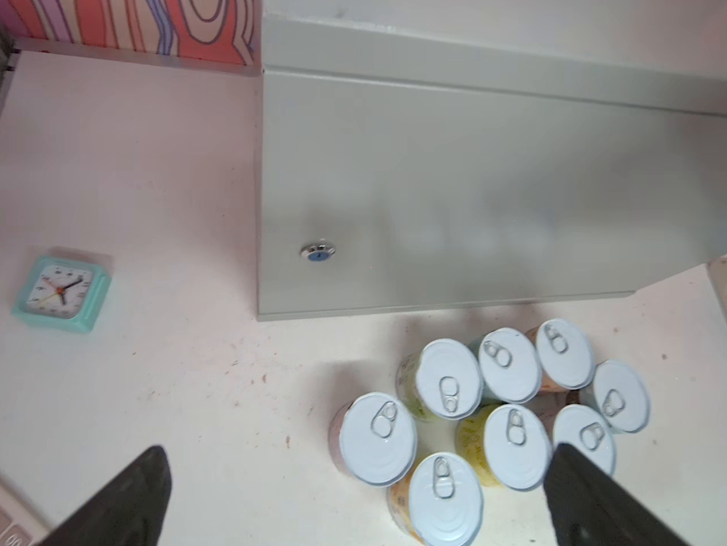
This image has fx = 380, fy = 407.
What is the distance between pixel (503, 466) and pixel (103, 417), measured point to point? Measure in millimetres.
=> 387
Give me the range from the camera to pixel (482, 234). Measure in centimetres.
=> 30.4
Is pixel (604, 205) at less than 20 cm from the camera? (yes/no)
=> No
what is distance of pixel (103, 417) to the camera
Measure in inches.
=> 14.4
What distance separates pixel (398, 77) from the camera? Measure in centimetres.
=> 15.0
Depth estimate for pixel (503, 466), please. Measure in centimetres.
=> 38.5
